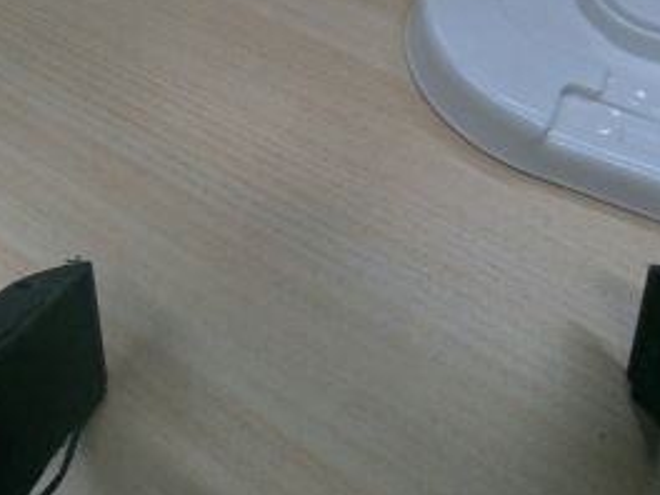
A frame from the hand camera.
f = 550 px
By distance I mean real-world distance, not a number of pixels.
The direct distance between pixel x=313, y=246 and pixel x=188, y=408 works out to 1.5 inches.
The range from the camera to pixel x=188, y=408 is 3.7 inches.
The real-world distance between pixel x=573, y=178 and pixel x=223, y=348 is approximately 3.1 inches.
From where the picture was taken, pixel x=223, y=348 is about 3.9 inches away.
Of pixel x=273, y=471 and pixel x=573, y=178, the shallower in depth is pixel x=273, y=471.
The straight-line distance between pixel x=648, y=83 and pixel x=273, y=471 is 4.3 inches.
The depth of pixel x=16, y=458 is 2.5 inches.
